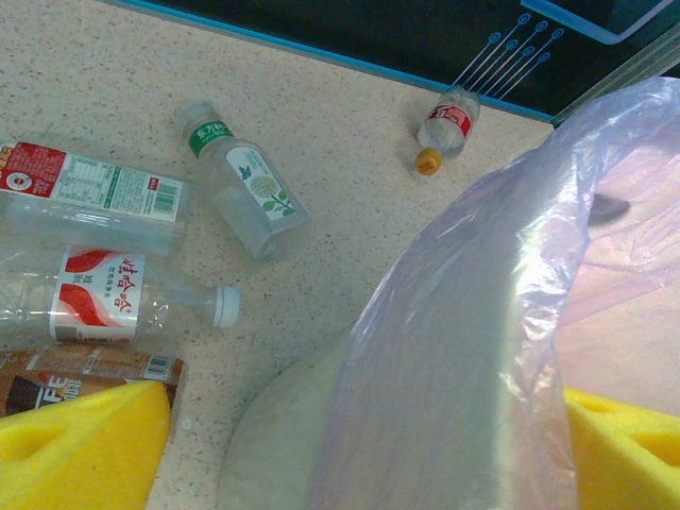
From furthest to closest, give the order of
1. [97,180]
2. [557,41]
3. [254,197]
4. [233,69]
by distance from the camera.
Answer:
[557,41] → [233,69] → [254,197] → [97,180]

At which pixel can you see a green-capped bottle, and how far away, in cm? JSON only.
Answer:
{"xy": [242, 183], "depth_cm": 34.5}

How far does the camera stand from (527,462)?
0.197 feet

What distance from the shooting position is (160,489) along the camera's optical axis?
0.287 meters

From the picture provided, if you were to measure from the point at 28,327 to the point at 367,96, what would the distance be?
0.457 meters

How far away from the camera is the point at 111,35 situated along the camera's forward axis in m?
0.413

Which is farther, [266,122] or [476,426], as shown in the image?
[266,122]

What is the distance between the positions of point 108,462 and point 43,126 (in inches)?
14.86

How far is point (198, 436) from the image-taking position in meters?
0.311

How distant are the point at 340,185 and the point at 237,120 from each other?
0.131 metres

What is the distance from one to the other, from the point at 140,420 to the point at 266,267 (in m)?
0.309

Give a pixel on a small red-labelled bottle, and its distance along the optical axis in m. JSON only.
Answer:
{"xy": [446, 122], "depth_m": 0.512}

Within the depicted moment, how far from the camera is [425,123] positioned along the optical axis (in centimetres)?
53.1

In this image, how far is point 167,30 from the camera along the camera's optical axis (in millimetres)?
446

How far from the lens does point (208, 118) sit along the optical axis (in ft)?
1.243

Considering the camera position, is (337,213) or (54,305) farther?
(337,213)

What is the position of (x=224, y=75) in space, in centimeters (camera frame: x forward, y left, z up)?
(45.7, 12.8, 19.8)

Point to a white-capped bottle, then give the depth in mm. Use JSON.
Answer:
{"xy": [117, 300], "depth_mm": 267}

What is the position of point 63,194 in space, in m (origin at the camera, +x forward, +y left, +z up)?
(0.277, 0.187, 0.040)

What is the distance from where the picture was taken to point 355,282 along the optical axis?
1.405 feet
